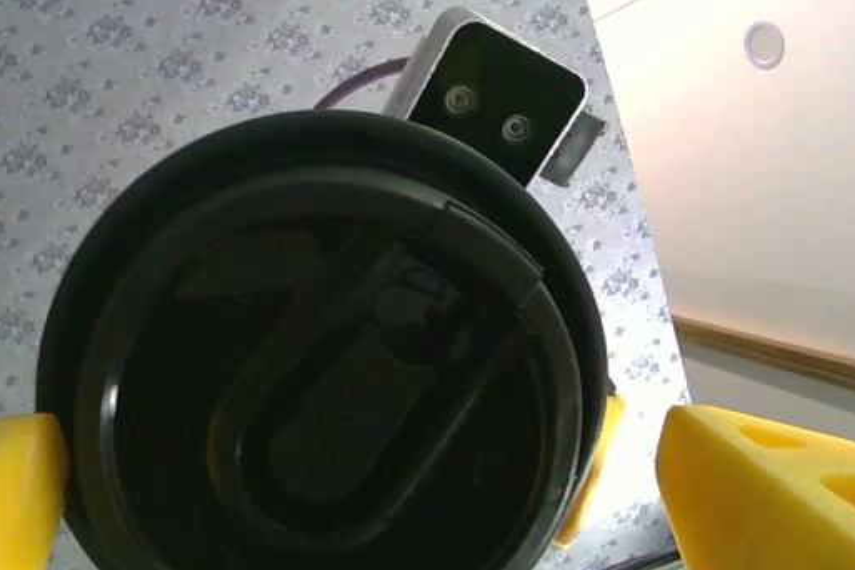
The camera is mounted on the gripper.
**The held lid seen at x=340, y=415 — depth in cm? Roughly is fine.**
Approx. 9 cm.

